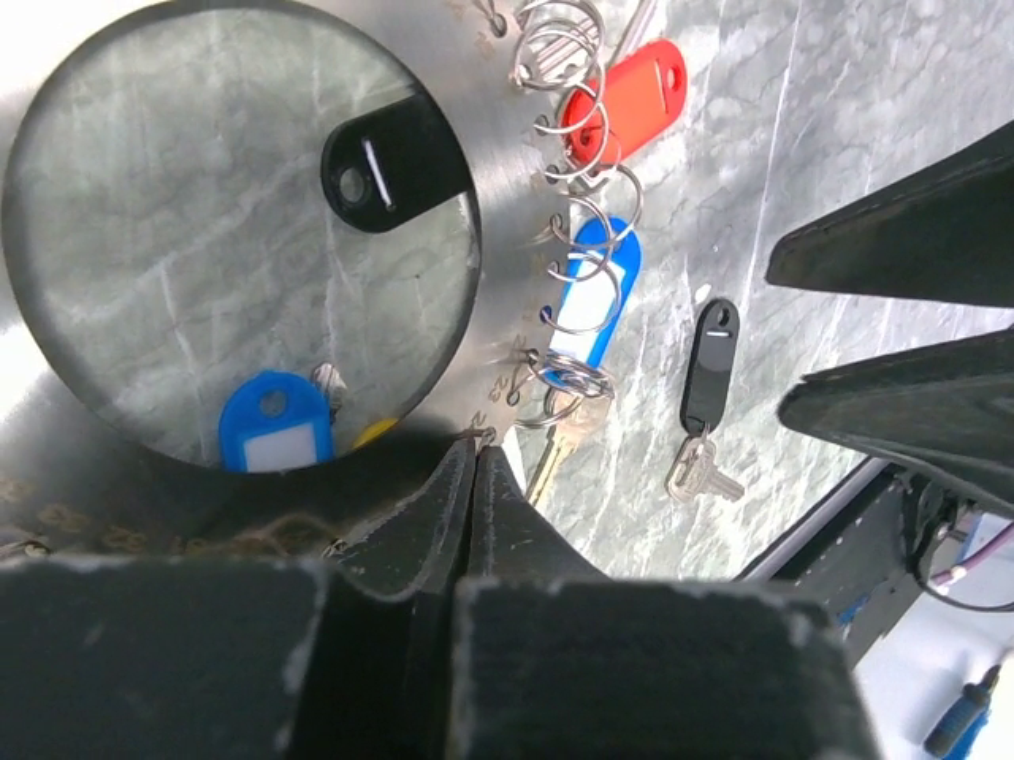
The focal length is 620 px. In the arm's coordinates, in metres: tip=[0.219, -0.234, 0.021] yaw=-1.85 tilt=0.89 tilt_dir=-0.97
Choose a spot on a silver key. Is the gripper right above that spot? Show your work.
Silver key: pixel (694, 475)
Spot straight below the gripper: (453, 444)
Offset right in the image: about 0.103 m
Offset up in the image: about -0.033 m
Image right, in the arm's axes = (cos(yaw), sin(yaw)) = (cos(-1.85), sin(-1.85)) = (-0.276, -0.961)
Image up, in the arm's axes = (-sin(yaw), cos(yaw)) = (0.961, -0.276)
Move = offset right * image right + offset up * image up = 0.103 * (-0.276, -0.961) + (-0.033) * (0.961, -0.276) = (-0.060, -0.090) m
Goal = tip + move = (0.219, -0.234) + (-0.060, -0.090) = (0.159, -0.324) m
Length of the move = sqrt((-0.060)^2 + (-0.090)^2) = 0.108 m
Lined up (within 0.02 m)? 0.108 >= 0.02, so no
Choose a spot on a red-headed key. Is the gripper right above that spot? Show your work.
Red-headed key: pixel (645, 86)
Spot straight below the gripper: (453, 444)
Offset right in the image: about 0.056 m
Offset up in the image: about 0.091 m
Image right, in the arm's axes = (cos(yaw), sin(yaw)) = (cos(-1.85), sin(-1.85)) = (-0.276, -0.961)
Image up, in the arm's axes = (-sin(yaw), cos(yaw)) = (0.961, -0.276)
Move = offset right * image right + offset up * image up = 0.056 * (-0.276, -0.961) + 0.091 * (0.961, -0.276) = (0.072, -0.079) m
Goal = tip + move = (0.219, -0.234) + (0.072, -0.079) = (0.291, -0.313) m
Length of the move = sqrt(0.072^2 + (-0.079)^2) = 0.107 m
Lined up (within 0.02 m)? 0.107 >= 0.02, so no
